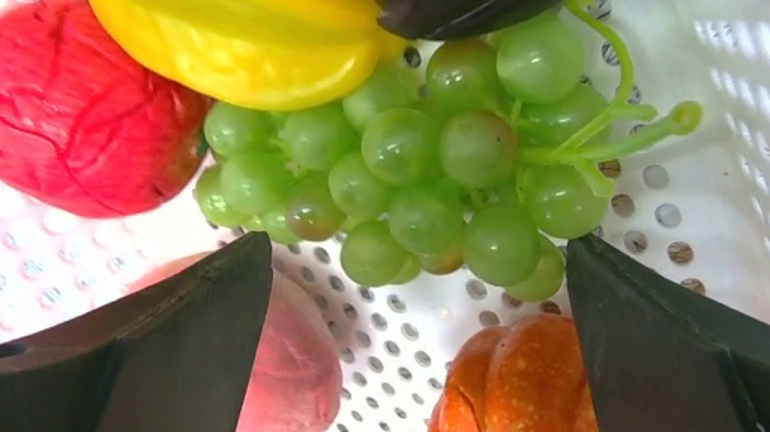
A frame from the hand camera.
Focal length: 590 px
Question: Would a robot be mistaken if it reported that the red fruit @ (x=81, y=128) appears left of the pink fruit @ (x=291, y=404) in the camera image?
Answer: No

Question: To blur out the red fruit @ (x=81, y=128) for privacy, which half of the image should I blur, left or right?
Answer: Left

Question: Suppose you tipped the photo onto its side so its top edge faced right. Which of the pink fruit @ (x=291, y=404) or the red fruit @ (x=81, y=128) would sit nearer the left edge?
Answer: The pink fruit

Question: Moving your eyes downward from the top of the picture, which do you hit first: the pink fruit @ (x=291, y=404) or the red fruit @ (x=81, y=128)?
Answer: The red fruit

